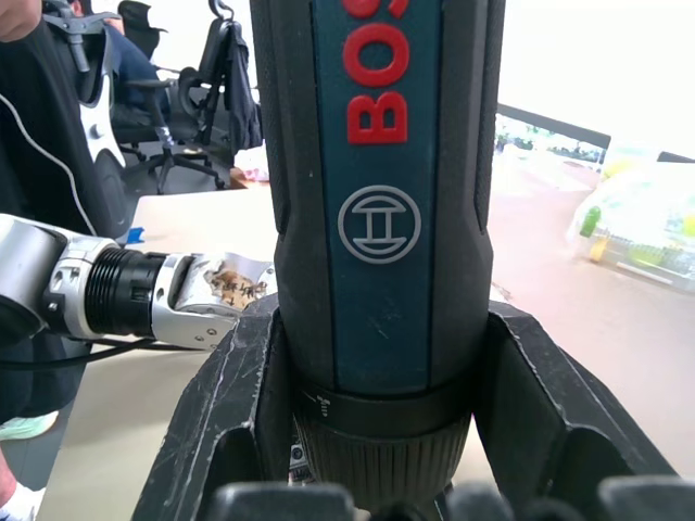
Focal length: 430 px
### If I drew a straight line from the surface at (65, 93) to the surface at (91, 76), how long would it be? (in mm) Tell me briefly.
Straight-line distance, the surface at (65, 93) to the surface at (91, 76): 286 mm.

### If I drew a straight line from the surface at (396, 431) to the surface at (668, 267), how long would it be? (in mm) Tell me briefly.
Straight-line distance, the surface at (396, 431) to the surface at (668, 267): 526 mm.

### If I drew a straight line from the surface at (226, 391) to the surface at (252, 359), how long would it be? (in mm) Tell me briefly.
Straight-line distance, the surface at (226, 391) to the surface at (252, 359): 6 mm.

